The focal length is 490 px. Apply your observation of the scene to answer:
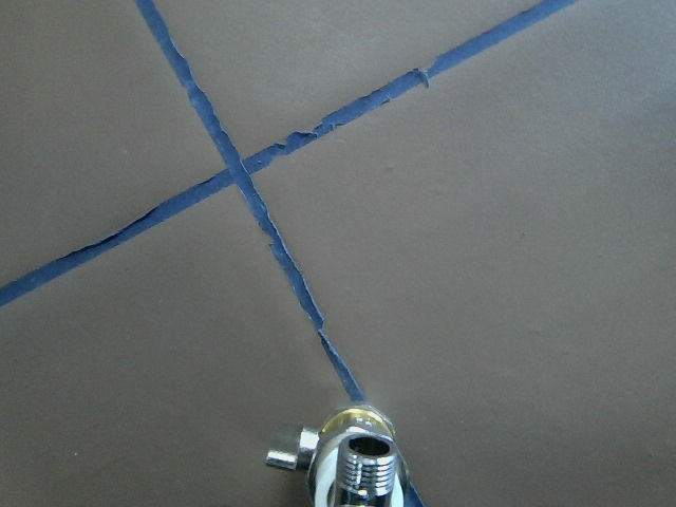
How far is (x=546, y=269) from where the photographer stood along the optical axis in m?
0.288

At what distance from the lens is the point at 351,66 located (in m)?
0.301

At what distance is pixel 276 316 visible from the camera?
11.22 inches

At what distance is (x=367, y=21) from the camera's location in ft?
0.998

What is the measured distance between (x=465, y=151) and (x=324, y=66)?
101mm

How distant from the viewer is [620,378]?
0.281 meters

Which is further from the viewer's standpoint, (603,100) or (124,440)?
(603,100)

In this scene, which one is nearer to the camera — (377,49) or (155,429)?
(155,429)

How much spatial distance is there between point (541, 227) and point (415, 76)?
11.9 centimetres

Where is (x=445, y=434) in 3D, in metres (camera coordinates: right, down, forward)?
(0.060, 0.104, 0.278)

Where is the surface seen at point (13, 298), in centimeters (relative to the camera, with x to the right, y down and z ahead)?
(-19.2, 2.7, 28.6)

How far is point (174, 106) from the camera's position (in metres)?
0.298

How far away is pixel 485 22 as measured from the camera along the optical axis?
30.4cm

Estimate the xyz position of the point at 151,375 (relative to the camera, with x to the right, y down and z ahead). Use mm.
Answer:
(-108, 71, 282)

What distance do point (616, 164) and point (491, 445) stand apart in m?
0.183

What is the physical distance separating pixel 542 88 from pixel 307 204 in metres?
0.161

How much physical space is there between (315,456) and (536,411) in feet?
0.470

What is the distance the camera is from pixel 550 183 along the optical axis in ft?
0.962

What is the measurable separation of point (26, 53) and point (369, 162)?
22.3 cm

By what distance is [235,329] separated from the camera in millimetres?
284
